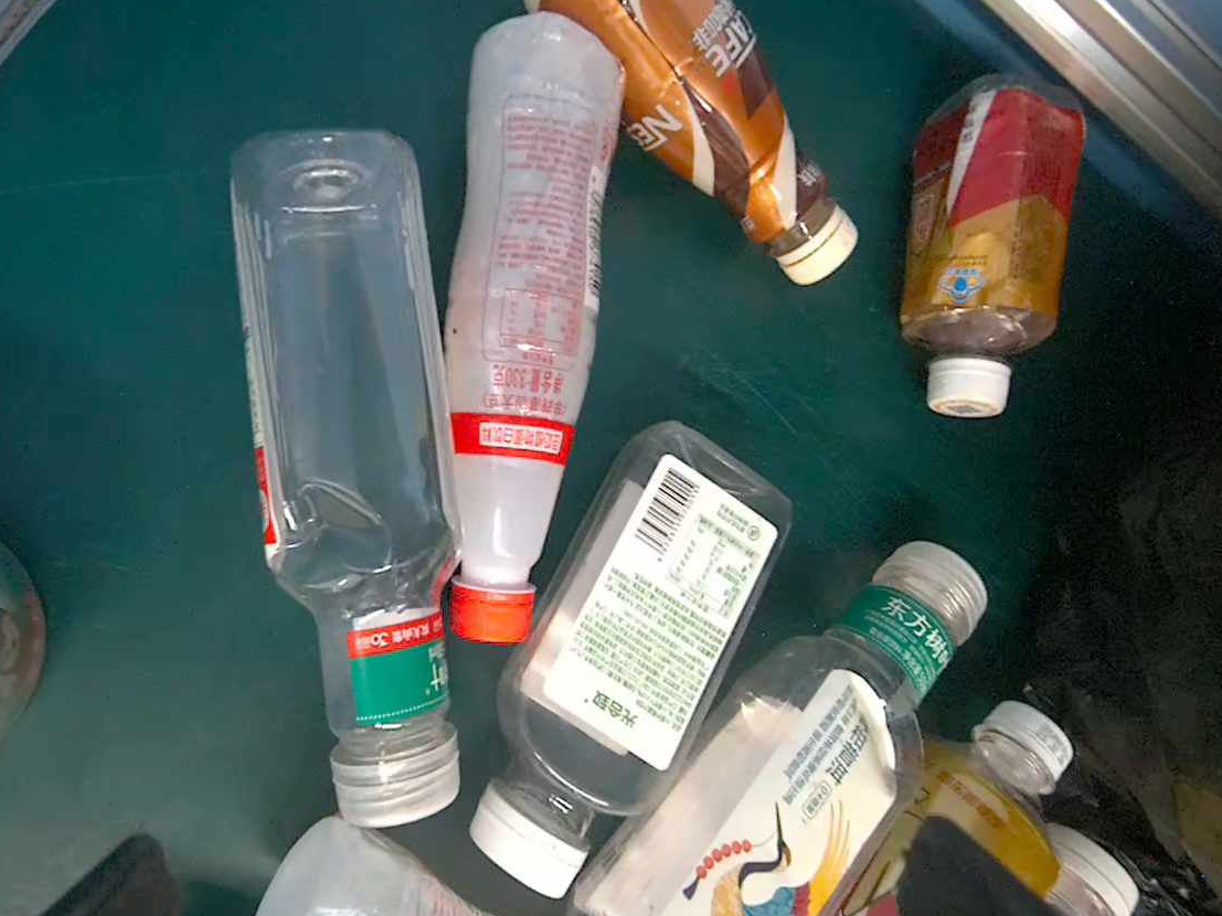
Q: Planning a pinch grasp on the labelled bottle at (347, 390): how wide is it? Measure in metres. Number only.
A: 0.057
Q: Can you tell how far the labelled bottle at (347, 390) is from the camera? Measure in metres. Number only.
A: 0.224
